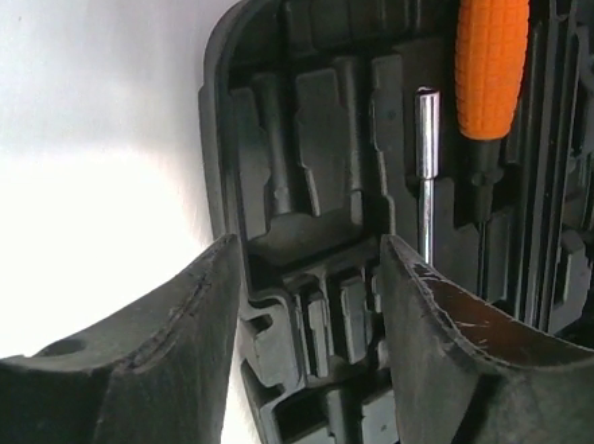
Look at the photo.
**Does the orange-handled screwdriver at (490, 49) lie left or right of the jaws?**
right

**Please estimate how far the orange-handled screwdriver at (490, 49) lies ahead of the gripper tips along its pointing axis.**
3.1 in

